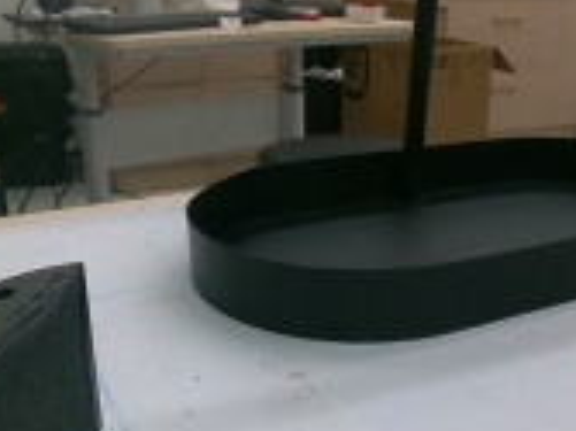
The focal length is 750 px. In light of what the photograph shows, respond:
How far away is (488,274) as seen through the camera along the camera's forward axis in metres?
0.285

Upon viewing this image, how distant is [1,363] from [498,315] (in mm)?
250

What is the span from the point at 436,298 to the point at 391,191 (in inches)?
6.33

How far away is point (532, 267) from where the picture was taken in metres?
0.294

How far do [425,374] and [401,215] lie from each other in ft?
0.557

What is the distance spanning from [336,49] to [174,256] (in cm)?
226.8

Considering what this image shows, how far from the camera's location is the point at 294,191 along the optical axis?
0.413 m

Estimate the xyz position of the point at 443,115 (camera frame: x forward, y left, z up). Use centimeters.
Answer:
(232.4, -48.8, 30.9)

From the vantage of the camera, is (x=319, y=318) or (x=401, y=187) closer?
(x=319, y=318)

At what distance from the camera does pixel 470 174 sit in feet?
1.506

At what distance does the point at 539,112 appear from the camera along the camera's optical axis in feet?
10.392

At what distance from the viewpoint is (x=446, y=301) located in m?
0.282

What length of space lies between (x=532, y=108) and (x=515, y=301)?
3.041 meters

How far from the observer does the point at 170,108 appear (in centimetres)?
201.7

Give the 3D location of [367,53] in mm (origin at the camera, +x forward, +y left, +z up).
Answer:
(2411, -260, 514)

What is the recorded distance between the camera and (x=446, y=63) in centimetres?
227.1

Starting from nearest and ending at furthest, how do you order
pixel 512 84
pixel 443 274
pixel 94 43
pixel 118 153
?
pixel 443 274
pixel 94 43
pixel 118 153
pixel 512 84

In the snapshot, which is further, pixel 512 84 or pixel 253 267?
pixel 512 84

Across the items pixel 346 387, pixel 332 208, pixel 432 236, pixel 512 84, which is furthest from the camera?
pixel 512 84

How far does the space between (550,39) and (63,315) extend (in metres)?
3.287

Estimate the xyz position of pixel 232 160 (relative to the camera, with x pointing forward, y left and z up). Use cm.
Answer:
(215.1, 14.9, 15.2)

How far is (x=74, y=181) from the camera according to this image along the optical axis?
2.573m
